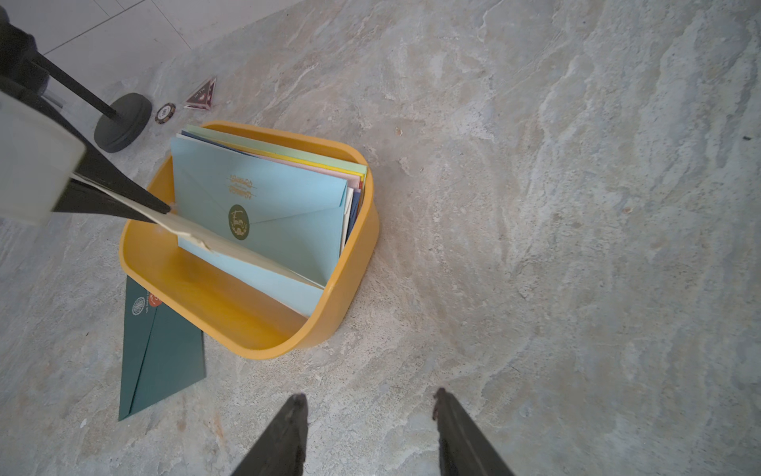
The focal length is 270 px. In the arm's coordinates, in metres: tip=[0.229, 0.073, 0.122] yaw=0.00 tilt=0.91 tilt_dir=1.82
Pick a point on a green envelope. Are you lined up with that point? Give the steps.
Green envelope: at (162, 354)
Going straight down, the gripper lands at: (418, 389)
Offset right in the picture: about -0.267 m
Offset up in the picture: about 0.027 m
Picture right, in the arm's axes = (cos(yaw), sin(yaw)) = (cos(0.00), sin(0.00)) = (1.000, 0.000)
Picture up, in the arm's axes = (-sin(yaw), cos(yaw)) = (0.000, 1.000)
Move = offset right * picture right + offset up * picture up = -0.267 * (1.000, 0.000) + 0.027 * (0.000, 1.000) = (-0.267, 0.027) m
New position = tip + move = (0.229, 0.073) + (-0.267, 0.027) = (-0.038, 0.100) m
Distance to move = sqrt((-0.267)^2 + 0.027^2) = 0.268 m
Lined up (within 0.02 m)? 0.268 >= 0.02, so no
